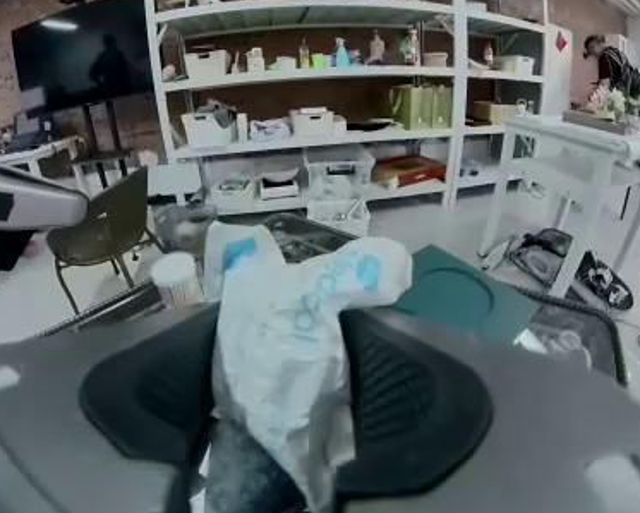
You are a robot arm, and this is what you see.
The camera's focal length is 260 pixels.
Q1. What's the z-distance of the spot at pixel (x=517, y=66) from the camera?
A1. 140.2 centimeters.

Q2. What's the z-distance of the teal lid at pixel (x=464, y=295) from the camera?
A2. 27.0 centimeters.

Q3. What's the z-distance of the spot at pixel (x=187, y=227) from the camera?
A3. 149.8 centimeters.

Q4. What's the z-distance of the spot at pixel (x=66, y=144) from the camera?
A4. 139.6 centimeters.

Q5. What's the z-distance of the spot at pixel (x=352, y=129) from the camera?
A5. 162.3 centimeters.

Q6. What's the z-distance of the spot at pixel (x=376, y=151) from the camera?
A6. 210.6 centimeters.

